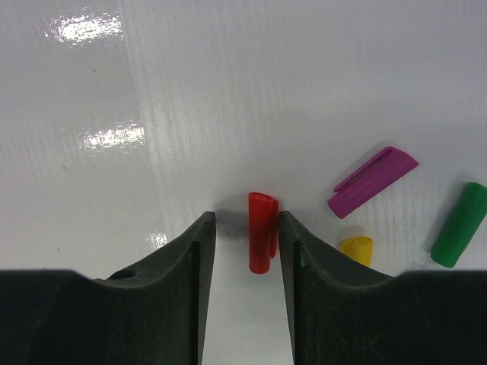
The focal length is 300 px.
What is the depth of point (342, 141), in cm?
13.6
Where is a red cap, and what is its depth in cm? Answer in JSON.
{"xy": [262, 205], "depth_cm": 14.3}
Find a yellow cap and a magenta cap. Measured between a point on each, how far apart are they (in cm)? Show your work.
Yellow cap: pixel (358, 247), depth ~ 14.3 cm
Magenta cap: pixel (391, 163), depth ~ 12.9 cm
Offset in the image plane ~ 4.0 cm
Depth offset = 14.3 - 12.9 = 1.4 cm
Total distance = sqrt(offset in the image plane**2 + depth offset**2) = sqrt(4.0**2 + 1.4**2) = 4.2 cm
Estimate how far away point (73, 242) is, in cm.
16.5
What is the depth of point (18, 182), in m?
0.157
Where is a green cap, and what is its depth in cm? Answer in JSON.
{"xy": [464, 220], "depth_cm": 13.4}
